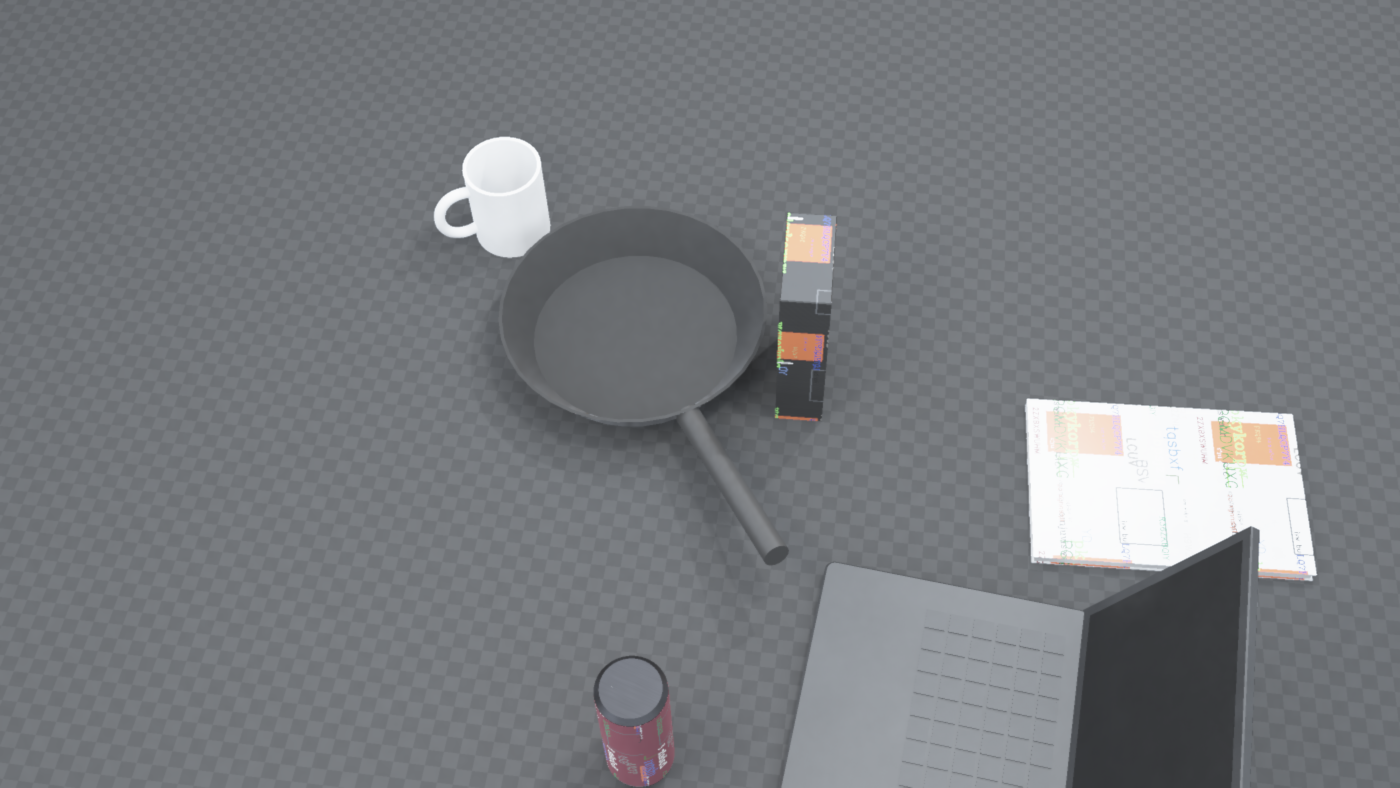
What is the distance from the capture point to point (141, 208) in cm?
150.9

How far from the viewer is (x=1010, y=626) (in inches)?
48.50

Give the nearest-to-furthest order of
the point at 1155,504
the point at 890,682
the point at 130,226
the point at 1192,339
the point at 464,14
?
the point at 890,682, the point at 1155,504, the point at 1192,339, the point at 130,226, the point at 464,14

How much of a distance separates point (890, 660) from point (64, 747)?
65.2cm

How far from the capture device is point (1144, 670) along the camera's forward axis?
1127 mm

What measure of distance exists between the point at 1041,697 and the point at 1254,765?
16.7 centimetres

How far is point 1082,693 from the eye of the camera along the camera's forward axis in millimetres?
1191

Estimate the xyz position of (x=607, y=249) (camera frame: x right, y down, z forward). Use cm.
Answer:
(-8.7, -13.6, 145.2)

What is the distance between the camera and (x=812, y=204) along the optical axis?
1494mm

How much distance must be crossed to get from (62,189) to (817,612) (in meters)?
0.866

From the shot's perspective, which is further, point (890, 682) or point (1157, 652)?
point (890, 682)

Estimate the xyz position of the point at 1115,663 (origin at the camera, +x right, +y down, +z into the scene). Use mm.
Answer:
(315, 204, 1166)

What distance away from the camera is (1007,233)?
4.822 ft

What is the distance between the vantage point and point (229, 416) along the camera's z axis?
1373 mm

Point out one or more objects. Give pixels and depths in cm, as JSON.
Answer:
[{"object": "can", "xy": [635, 720], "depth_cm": 106.9}, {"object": "pan", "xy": [642, 330], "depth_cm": 141.1}]

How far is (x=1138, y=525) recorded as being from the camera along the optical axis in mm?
1282

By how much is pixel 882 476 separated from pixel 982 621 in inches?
6.28

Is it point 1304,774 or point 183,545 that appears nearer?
point 1304,774
